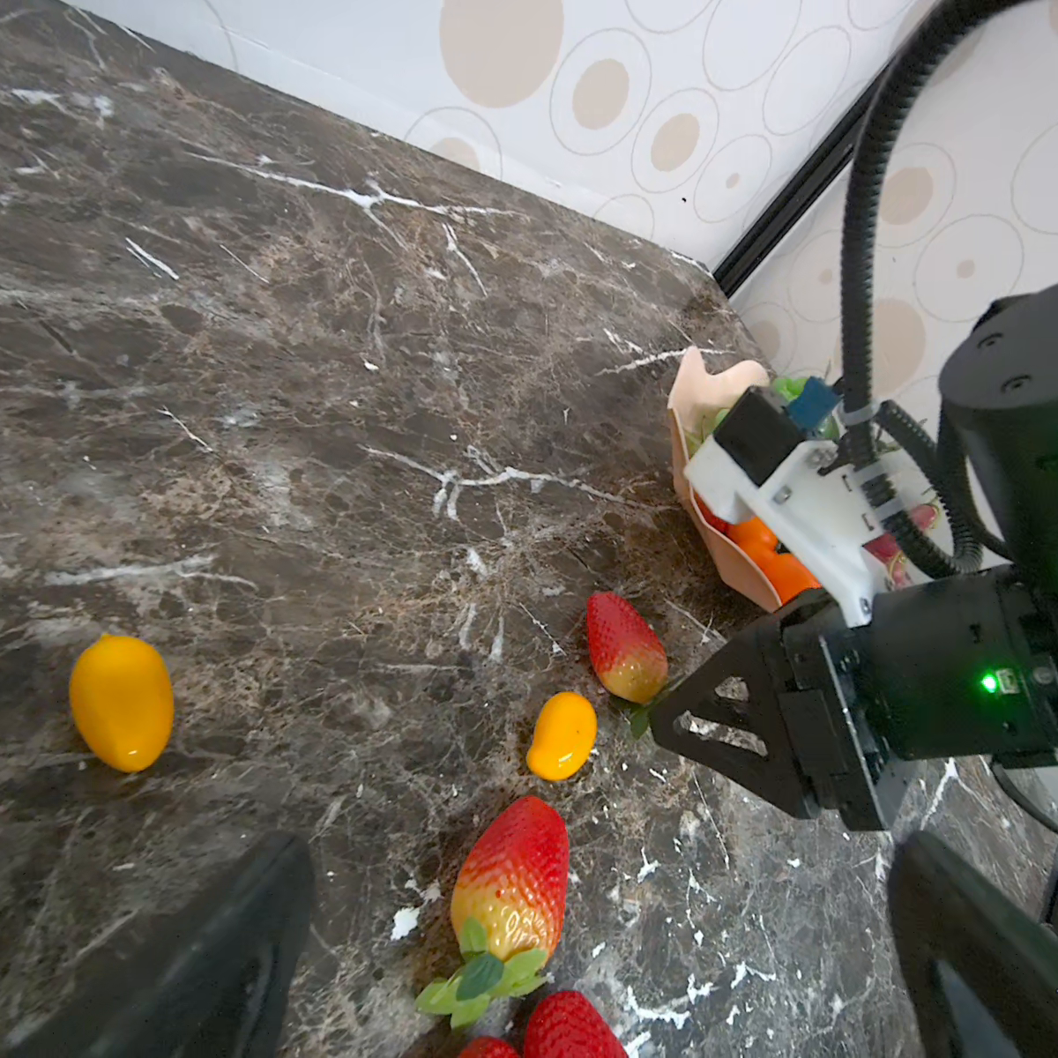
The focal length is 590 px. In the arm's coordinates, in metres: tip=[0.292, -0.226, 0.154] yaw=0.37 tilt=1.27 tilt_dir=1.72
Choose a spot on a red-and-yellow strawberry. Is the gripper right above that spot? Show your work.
Red-and-yellow strawberry: pixel (510, 887)
Where the gripper would land: (317, 987)
Error right in the picture ≈ 0.047 m
Error up in the picture ≈ 0.026 m
Picture right, in the arm's axes = (cos(yaw), sin(yaw)) = (cos(0.37), sin(0.37)) = (0.932, 0.362)
Picture up, in the arm's axes = (-sin(yaw), cos(yaw)) = (-0.362, 0.932)
Move = error right × picture right + error up × picture up = 0.047 × (0.932, 0.362) + 0.026 × (-0.362, 0.932) = (0.034, 0.041) m
Goal = tip + move = (0.292, -0.226) + (0.034, 0.041) = (0.326, -0.185) m
Distance to move = √(0.034² + 0.041²) = 0.053 m
Lined up (within 0.02 m)? 0.053 ≥ 0.02, so no
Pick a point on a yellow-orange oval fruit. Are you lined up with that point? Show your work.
Yellow-orange oval fruit: pixel (122, 681)
Where the gripper would land: (317, 987)
Error right in the picture ≈ -0.082 m
Error up in the picture ≈ 0.062 m
Picture right, in the arm's axes = (cos(yaw), sin(yaw)) = (cos(0.37), sin(0.37)) = (0.932, 0.362)
Picture up, in the arm's axes = (-sin(yaw), cos(yaw)) = (-0.362, 0.932)
Move = error right × picture right + error up × picture up = -0.082 × (0.932, 0.362) + 0.062 × (-0.362, 0.932) = (-0.099, 0.028) m
Goal = tip + move = (0.292, -0.226) + (-0.099, 0.028) = (0.193, -0.198) m
Distance to move = √((-0.099)² + 0.028²) = 0.103 m
Lined up (within 0.02 m)? 0.103 ≥ 0.02, so no
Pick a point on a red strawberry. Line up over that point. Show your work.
Red strawberry: pixel (627, 651)
Where the gripper would land: (317, 987)
Error right in the picture ≈ 0.099 m
Error up in the picture ≈ 0.129 m
Picture right, in the arm's axes = (cos(yaw), sin(yaw)) = (cos(0.37), sin(0.37)) = (0.932, 0.362)
Picture up, in the arm's axes = (-sin(yaw), cos(yaw)) = (-0.362, 0.932)
Move = error right × picture right + error up × picture up = 0.099 × (0.932, 0.362) + 0.129 × (-0.362, 0.932) = (0.046, 0.156) m
Goal = tip + move = (0.292, -0.226) + (0.046, 0.156) = (0.338, -0.070) m
Distance to move = √(0.046² + 0.156²) = 0.163 m
Lined up before the move (within 0.02 m)? 0.163 ≥ 0.02, so no
